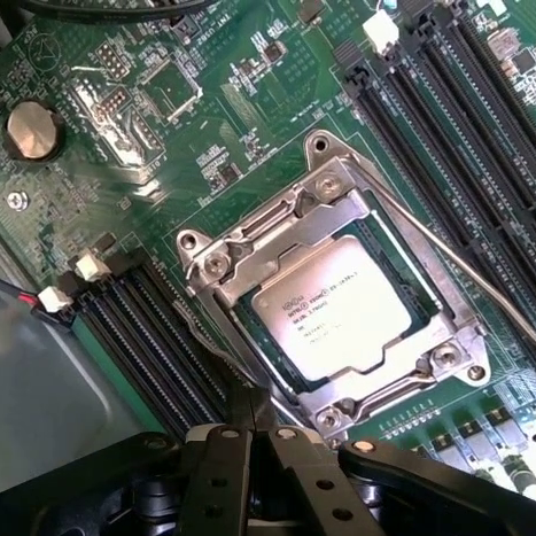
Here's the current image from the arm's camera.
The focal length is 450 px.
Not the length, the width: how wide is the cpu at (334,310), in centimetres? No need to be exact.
4 centimetres

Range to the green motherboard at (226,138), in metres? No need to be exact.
0.16 metres

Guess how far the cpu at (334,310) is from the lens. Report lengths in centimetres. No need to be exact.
15 centimetres

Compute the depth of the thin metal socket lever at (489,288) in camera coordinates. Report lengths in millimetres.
139 millimetres

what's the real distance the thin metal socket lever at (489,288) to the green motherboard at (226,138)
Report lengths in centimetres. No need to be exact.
10 centimetres

